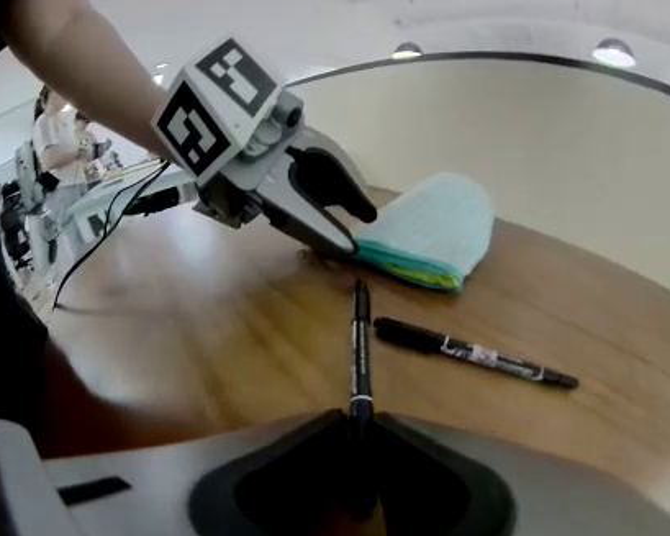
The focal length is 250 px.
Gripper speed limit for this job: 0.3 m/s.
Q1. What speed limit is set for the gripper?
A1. 0.3 m/s

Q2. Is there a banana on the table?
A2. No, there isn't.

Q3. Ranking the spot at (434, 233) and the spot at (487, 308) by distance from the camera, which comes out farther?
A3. The spot at (434, 233).

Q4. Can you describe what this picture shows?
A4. A gripper at the bottom holds a black pen over a wooden table, with another black pen, a folded light blue cloth and a second gripper bearing black-and-white markers nearby.

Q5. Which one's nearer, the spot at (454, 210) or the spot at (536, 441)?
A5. The spot at (536, 441).

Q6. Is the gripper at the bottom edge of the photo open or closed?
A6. It is closed around a black pen.

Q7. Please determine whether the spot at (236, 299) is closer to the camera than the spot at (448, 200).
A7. Yes.

